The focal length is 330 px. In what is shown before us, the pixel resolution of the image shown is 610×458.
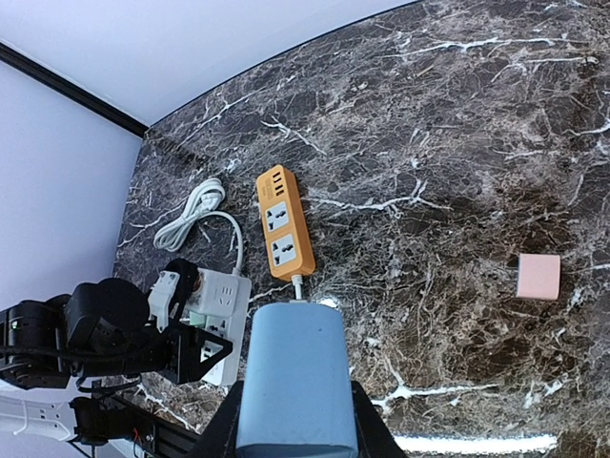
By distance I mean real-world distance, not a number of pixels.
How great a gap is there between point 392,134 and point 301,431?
0.41 metres

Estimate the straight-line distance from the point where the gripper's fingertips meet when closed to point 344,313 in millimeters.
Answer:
289

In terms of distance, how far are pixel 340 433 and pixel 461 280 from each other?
0.30 meters

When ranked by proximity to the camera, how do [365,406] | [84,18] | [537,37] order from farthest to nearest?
[84,18]
[537,37]
[365,406]

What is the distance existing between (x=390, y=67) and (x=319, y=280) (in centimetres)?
33.2

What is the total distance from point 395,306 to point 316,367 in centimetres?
29.1

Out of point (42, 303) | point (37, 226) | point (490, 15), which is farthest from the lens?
point (37, 226)

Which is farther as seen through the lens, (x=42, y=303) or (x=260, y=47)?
(x=260, y=47)

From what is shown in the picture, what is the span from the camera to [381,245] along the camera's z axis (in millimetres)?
374

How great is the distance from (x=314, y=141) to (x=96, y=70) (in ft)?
2.04

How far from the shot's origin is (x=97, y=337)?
254mm

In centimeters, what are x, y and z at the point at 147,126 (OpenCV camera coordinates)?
(-45.5, -31.5, 89.6)

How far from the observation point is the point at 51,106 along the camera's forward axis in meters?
0.65

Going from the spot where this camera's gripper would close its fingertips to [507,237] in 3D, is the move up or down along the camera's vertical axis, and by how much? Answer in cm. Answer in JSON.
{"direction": "up", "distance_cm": 4.4}

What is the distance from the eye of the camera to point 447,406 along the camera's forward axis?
0.28 m

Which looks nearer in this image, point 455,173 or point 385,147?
point 455,173

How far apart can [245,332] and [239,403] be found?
0.38 meters

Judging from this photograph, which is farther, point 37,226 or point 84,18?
point 37,226

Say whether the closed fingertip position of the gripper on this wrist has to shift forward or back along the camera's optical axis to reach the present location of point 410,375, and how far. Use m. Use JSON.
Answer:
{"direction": "forward", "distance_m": 0.215}

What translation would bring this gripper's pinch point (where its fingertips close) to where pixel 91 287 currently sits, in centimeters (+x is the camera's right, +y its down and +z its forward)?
(-18.3, 0.0, 15.7)

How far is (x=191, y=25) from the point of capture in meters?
0.56

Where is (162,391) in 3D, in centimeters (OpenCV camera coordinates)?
(-23.9, 28.9, 50.3)

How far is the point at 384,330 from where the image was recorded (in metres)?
0.34

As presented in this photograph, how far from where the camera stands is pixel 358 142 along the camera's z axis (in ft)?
1.43

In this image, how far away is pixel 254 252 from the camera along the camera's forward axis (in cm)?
47.7

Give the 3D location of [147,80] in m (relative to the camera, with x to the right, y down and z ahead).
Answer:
(-0.374, -0.374, 0.706)

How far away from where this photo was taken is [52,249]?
0.63 m
